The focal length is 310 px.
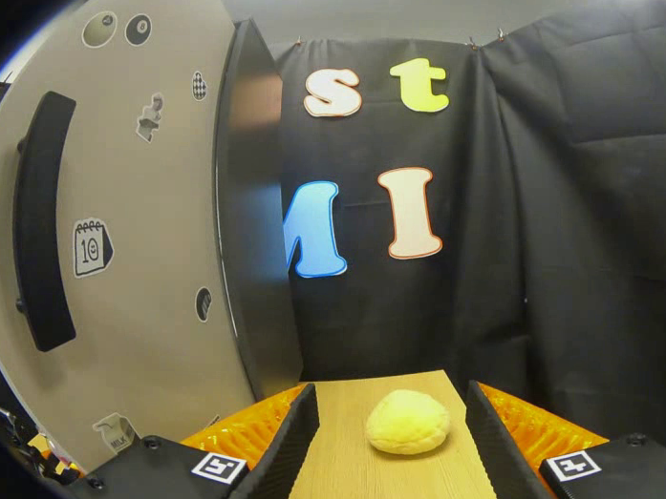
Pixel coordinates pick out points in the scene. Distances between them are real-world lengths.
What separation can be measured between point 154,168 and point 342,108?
33.12 inches

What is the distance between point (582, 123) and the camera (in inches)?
20.70

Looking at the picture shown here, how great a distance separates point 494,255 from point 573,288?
0.875 ft

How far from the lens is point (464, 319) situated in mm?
828

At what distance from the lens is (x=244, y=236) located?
456 millimetres

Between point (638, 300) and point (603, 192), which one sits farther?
point (603, 192)

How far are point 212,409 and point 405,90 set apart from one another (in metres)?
1.137

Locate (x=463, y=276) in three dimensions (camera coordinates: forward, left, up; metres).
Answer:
(0.839, -0.384, -0.089)

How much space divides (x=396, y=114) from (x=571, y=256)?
74.1cm

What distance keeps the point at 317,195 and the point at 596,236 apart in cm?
76.6

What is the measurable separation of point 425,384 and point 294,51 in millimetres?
1386

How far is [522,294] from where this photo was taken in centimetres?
74.4

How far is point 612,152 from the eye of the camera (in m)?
0.456

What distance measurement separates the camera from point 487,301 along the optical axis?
79.6 cm

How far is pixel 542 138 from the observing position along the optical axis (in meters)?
0.669

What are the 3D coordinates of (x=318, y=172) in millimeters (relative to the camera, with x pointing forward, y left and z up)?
(911, 49, 267)

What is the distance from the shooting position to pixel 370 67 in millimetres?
959

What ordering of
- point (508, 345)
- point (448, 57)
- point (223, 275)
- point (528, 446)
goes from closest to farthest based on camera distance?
1. point (528, 446)
2. point (223, 275)
3. point (508, 345)
4. point (448, 57)

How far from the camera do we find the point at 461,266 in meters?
0.845

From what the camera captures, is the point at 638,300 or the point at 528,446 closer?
the point at 528,446

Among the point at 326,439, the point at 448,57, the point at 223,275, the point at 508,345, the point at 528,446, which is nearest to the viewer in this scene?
the point at 528,446

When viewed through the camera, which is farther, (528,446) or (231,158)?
(231,158)

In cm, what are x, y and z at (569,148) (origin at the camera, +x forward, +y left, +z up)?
(58.4, -59.6, 31.8)
